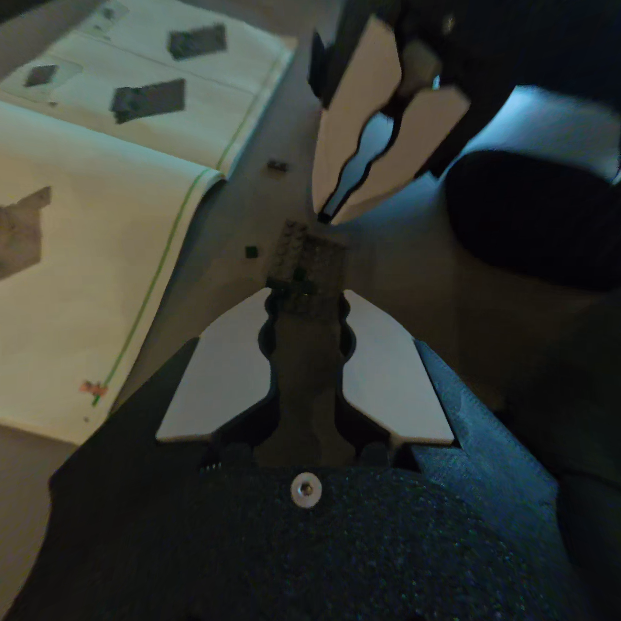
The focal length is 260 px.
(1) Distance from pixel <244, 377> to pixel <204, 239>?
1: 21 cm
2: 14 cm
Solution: 2
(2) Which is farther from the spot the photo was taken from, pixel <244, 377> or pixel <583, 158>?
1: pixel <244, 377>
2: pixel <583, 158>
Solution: 2
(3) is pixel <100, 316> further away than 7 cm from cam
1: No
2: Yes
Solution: 2
